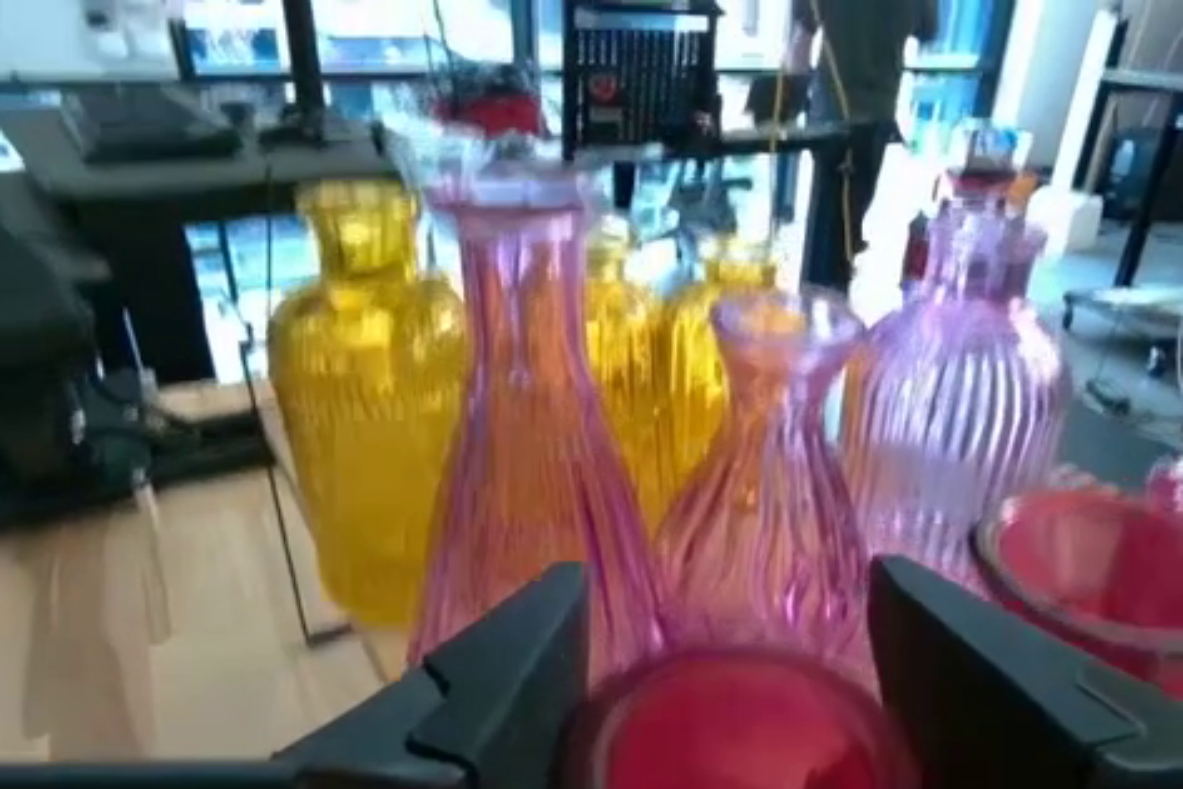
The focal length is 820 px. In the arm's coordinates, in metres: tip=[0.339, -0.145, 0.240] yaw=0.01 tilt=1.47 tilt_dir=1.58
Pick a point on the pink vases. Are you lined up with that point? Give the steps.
Pink vases: pixel (793, 502)
Spot straight below the gripper: below the image
Gap right in the image ≈ 0.023 m
Gap up in the image ≈ 0.084 m
Image right, in the arm's axes = (cos(yaw), sin(yaw)) = (cos(0.01), sin(0.01)) = (1.000, 0.010)
Image up, in the arm's axes = (-sin(yaw), cos(yaw)) = (-0.010, 1.000)
Move = gap right × image right + gap up × image up = 0.023 × (1.000, 0.010) + 0.084 × (-0.010, 1.000) = (0.022, 0.084) m
Target = tip + move = (0.339, -0.145) + (0.022, 0.084) = (0.361, -0.061) m
Length of the move = √(0.022² + 0.084²) = 0.087 m
Lined up (within 0.02 m)? 0.087 ≥ 0.02, so no
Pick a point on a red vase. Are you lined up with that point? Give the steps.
Red vase: pixel (735, 767)
Spot straight below the gripper: below the image
Gap right in the image ≈ -0.002 m
Gap up in the image ≈ -0.024 m (as if seen from straight overhead; perspective puts the point's pixel above the landing spot)
Image right, in the arm's axes = (cos(yaw), sin(yaw)) = (cos(0.01), sin(0.01)) = (1.000, 0.010)
Image up, in the arm's axes = (-sin(yaw), cos(yaw)) = (-0.010, 1.000)
Move = gap right × image right + gap up × image up = -0.002 × (1.000, 0.010) + (-0.024) × (-0.010, 1.000) = (-0.002, -0.024) m
Target = tip + move = (0.339, -0.145) + (-0.002, -0.024) = (0.337, -0.169) m
Length of the move = √((-0.002)² + (-0.024)²) = 0.024 m
Lined up (within 0.02 m)? 0.024 ≥ 0.02, so no
